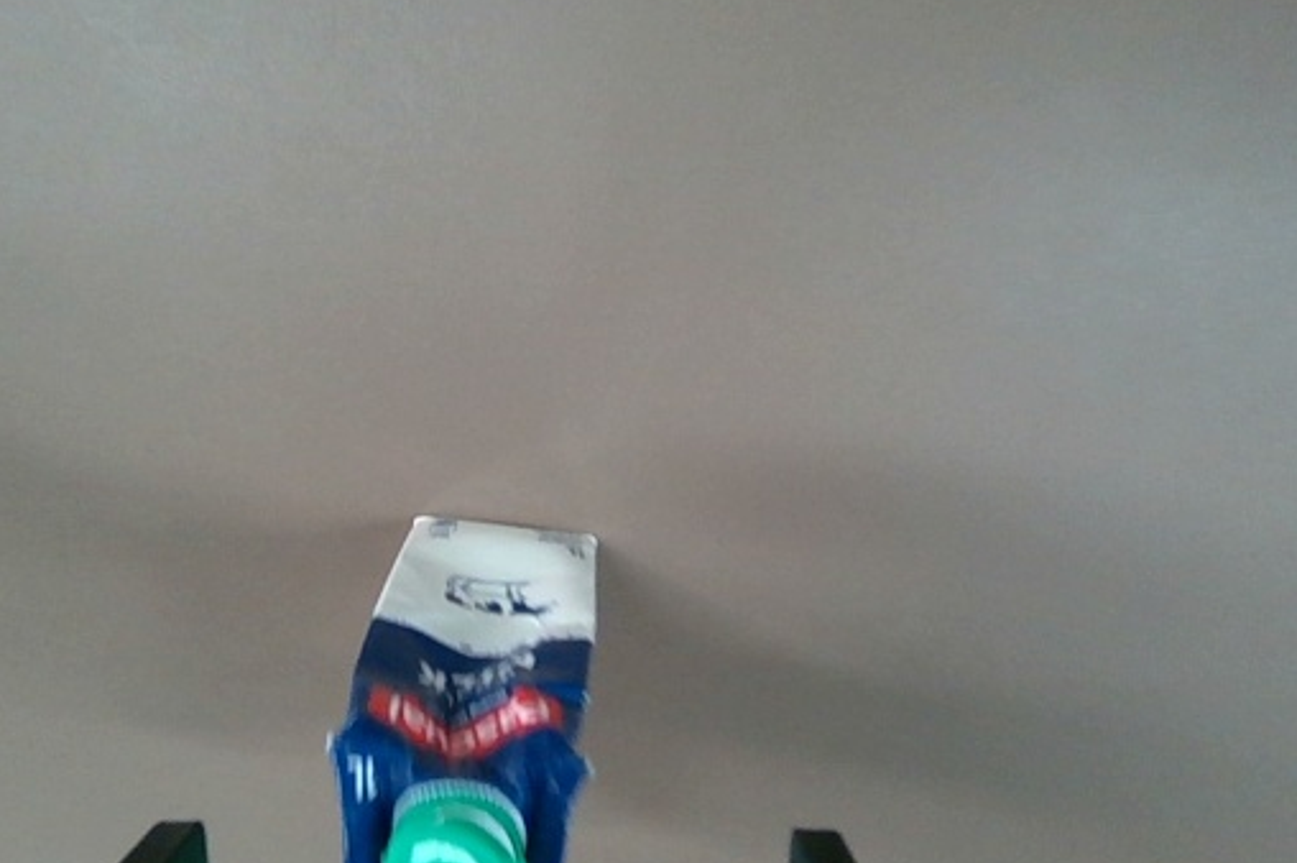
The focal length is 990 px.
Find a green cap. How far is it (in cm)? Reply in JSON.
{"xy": [455, 854], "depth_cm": 21.7}
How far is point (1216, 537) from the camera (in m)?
0.400
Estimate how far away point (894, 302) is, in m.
0.378
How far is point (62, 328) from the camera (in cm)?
38.5
